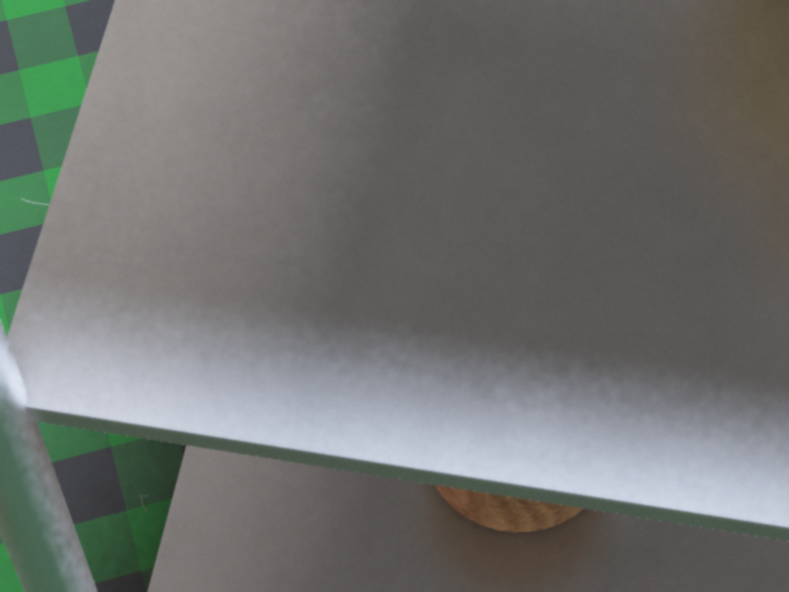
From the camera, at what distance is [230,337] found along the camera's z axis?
43.9 centimetres

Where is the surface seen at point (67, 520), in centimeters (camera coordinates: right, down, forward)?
(-7.0, 4.8, 47.8)

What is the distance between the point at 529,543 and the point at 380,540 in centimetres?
4.1

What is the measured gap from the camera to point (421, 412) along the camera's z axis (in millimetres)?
429

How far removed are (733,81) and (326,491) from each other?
0.203m

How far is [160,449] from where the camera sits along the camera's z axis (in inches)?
25.01

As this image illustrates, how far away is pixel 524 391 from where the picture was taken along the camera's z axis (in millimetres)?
431

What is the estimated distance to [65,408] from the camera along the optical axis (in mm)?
432

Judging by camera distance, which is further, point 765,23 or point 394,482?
point 394,482

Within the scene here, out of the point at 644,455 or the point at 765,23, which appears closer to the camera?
the point at 644,455

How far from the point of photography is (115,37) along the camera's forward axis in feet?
1.569

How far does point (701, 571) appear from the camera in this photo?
605mm

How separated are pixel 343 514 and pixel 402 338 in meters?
0.187

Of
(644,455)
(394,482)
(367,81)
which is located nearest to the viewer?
(644,455)

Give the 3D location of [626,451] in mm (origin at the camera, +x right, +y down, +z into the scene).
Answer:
(44, 30, 424)

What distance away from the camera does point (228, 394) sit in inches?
17.03

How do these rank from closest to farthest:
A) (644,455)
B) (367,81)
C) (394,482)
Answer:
1. (644,455)
2. (367,81)
3. (394,482)

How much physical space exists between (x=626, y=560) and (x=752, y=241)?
0.180 meters

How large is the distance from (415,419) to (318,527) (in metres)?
0.192

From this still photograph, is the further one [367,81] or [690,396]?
[367,81]

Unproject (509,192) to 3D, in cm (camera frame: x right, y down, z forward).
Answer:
(2.3, -2.1, 45.5)

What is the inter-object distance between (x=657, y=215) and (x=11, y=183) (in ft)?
0.950

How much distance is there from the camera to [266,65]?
47.3 centimetres
